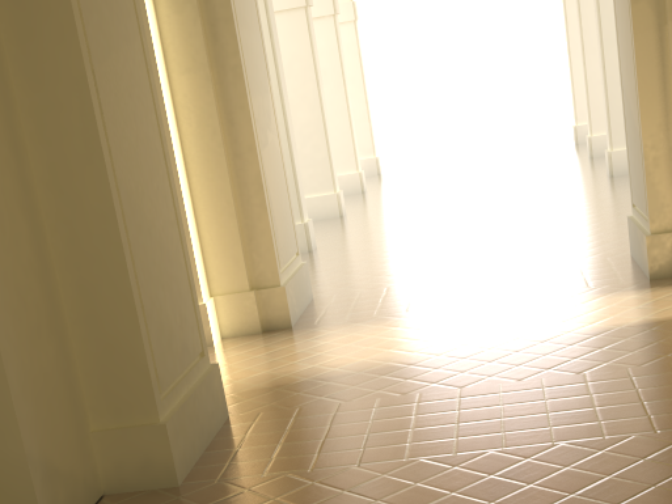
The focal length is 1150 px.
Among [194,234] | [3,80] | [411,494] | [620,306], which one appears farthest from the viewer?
[194,234]

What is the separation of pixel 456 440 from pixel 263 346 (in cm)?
399

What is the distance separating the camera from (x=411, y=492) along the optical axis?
250 inches

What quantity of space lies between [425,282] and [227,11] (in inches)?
144

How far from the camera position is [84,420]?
707 cm

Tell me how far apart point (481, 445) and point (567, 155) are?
1881 centimetres

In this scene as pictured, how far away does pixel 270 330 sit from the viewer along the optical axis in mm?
11540

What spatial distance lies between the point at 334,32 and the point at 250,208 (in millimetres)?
13038

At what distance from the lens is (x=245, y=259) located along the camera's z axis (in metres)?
11.5

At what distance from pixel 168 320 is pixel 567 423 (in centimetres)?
268

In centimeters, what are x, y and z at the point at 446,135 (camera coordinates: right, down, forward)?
(367, -382, 3917)

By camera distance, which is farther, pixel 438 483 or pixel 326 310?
pixel 326 310

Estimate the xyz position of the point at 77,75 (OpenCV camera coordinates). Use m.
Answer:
(-1.49, -1.01, 6.82)

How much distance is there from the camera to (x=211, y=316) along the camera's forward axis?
11291 millimetres

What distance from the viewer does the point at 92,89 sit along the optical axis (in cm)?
686

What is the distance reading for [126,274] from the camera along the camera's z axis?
6974mm

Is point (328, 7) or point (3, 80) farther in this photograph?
point (328, 7)

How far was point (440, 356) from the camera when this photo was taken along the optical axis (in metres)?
9.34

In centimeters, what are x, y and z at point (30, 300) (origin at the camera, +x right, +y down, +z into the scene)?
(-175, 28, 659)

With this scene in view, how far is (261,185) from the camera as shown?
1137cm

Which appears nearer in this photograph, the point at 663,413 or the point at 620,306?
the point at 663,413

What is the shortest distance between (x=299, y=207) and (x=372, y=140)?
11503 mm

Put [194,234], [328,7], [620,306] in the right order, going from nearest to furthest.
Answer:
[620,306]
[194,234]
[328,7]
